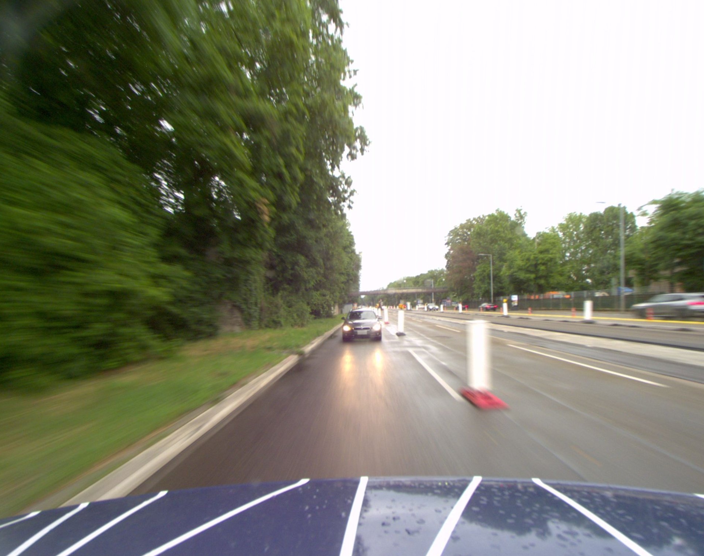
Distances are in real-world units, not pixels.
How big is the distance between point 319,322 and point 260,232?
17.2 metres

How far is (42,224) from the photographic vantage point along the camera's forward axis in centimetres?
572

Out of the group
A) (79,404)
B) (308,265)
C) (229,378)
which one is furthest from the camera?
(308,265)

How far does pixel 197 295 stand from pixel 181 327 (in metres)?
1.16

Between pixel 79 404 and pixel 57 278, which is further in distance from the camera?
pixel 57 278

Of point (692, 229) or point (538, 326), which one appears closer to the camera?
point (538, 326)

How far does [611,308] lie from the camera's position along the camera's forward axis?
111 ft

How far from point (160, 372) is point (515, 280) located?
5805 centimetres

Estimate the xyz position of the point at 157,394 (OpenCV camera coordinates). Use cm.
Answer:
(-352, 213, 607)

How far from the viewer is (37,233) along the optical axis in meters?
5.35

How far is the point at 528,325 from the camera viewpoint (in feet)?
58.3

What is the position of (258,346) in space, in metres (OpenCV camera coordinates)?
(-3.33, 2.49, 11.91)

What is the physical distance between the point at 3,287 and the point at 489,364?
742 centimetres

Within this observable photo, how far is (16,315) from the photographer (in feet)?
16.9

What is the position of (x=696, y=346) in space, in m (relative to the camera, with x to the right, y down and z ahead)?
(9.30, 1.84, 8.53)

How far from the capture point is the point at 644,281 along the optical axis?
3232cm

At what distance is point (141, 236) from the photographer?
9.29 m

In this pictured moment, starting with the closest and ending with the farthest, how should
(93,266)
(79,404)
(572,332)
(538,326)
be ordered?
(79,404) → (93,266) → (572,332) → (538,326)

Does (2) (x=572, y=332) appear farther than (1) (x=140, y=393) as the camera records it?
Yes

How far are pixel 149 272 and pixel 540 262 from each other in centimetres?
5135

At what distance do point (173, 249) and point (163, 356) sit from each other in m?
4.08

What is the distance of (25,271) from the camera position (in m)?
5.15

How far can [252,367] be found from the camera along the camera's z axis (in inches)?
333
